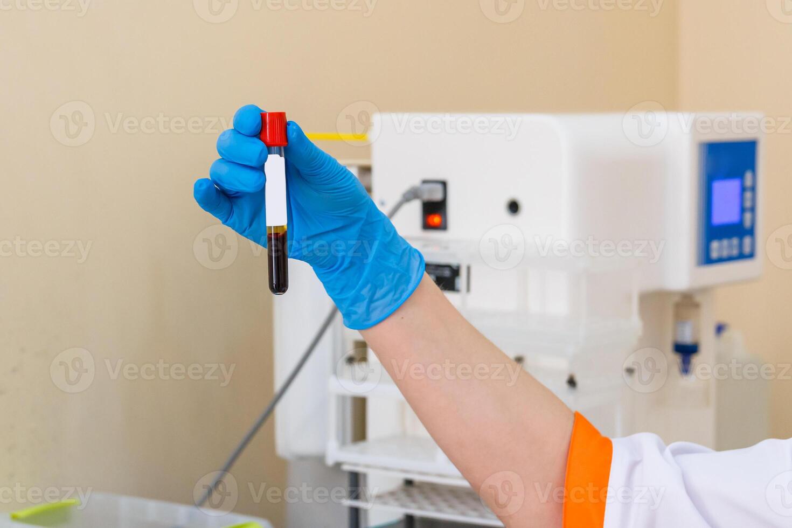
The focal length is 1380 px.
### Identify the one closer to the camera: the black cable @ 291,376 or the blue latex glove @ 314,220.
Looks like the blue latex glove.

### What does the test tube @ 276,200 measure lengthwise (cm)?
Around 11.6 cm, longest side.

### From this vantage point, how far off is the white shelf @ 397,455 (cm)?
Its depth is about 119.3 cm.

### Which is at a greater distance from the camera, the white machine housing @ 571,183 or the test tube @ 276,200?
The white machine housing is the farther one.

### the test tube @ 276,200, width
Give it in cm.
About 1.3 cm across.

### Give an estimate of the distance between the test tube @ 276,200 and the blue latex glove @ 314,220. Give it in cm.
Estimated: 7.3 cm.

